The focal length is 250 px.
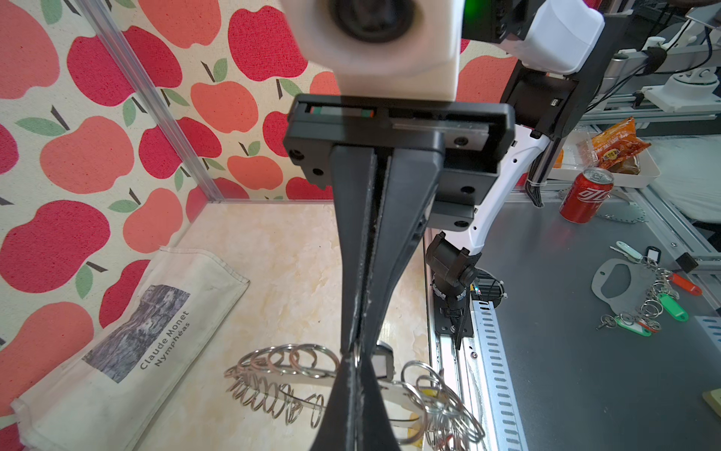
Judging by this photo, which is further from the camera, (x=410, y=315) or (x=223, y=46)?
(x=223, y=46)

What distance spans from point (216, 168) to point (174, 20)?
1.272 ft

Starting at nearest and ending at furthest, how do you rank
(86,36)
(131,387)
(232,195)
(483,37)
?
(483,37) < (131,387) < (86,36) < (232,195)

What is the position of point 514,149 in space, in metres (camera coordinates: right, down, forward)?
(0.231, -0.096, 0.365)

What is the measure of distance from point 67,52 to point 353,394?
0.852 m

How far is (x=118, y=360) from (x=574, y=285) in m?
0.886

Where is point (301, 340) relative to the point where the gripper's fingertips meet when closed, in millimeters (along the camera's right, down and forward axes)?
(-109, 178, 423)

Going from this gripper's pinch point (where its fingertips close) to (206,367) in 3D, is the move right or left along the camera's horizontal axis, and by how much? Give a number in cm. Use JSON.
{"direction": "left", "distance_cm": 29.7}

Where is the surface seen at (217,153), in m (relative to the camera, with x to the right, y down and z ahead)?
(-0.436, -0.202, 0.805)

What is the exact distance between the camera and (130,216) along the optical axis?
0.662 m

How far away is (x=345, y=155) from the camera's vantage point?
10.6 centimetres

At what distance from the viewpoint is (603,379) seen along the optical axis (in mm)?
414

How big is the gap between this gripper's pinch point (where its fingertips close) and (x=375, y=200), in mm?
63

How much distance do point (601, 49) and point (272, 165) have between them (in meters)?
0.749

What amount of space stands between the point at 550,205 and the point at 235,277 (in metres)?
0.827

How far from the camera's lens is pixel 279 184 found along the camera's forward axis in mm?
852

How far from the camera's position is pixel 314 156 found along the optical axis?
0.404 ft

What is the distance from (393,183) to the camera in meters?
0.101

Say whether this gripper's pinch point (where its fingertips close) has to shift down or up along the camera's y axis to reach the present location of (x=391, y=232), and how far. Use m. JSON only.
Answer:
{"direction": "up", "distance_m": 0.047}

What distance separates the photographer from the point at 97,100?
1.930 ft

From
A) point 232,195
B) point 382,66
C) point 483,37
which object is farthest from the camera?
point 232,195

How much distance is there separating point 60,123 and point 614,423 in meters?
1.121

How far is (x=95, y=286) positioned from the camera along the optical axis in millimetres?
586

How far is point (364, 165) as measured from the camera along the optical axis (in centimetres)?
10.4

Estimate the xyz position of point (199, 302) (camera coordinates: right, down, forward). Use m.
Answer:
(-0.332, 0.163, 0.538)

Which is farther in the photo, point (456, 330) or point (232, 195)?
point (232, 195)

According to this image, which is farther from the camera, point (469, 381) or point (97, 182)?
point (97, 182)
